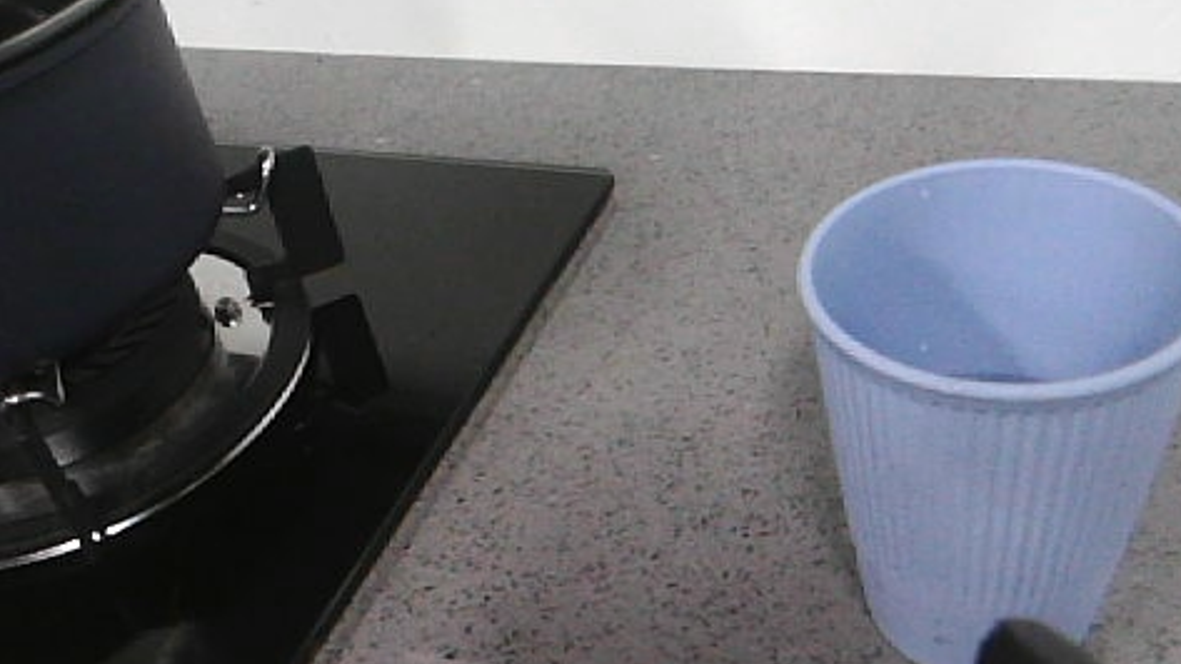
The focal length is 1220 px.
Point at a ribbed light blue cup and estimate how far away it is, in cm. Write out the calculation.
Pixel: (1012, 308)
Endpoints: (988, 160), (1086, 629)
Size in pixels = sqrt((1086 - 988)^2 + (629 - 160)^2) = 479 px
Real size: about 11.3 cm
Depth = focal length * real size / size in pixels = 1220 * 11.3 / 479 = 28.8 cm
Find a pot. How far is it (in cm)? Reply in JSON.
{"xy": [8, 170], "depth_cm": 31.6}
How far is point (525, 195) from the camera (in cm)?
49.3
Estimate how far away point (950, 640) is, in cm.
29.0
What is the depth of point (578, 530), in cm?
36.0
